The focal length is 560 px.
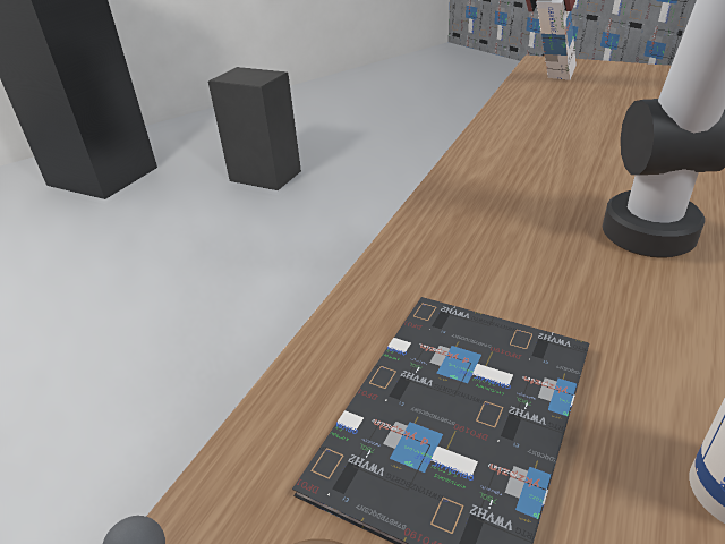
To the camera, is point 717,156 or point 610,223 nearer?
point 717,156

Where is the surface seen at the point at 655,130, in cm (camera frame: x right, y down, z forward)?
(29.0, -14.0, 55.8)

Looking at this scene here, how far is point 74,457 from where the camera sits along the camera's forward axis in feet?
5.072

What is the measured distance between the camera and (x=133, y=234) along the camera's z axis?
2.480 metres

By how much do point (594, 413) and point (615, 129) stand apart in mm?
609

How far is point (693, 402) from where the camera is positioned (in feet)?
1.533

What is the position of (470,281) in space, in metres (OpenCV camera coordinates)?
(0.118, 0.011, 0.615)

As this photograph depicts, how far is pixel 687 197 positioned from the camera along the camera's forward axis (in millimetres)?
611

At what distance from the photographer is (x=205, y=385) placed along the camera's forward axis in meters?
1.731

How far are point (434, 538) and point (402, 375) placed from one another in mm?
148

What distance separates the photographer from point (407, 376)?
1.624ft

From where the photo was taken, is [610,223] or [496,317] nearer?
[496,317]

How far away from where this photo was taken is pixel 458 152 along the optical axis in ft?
2.881

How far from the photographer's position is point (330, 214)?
2.520m

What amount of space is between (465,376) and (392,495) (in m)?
0.130

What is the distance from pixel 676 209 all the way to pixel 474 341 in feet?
0.945

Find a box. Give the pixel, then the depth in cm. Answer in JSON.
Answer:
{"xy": [556, 39], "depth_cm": 102.1}

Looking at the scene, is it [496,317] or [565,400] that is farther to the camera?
[496,317]
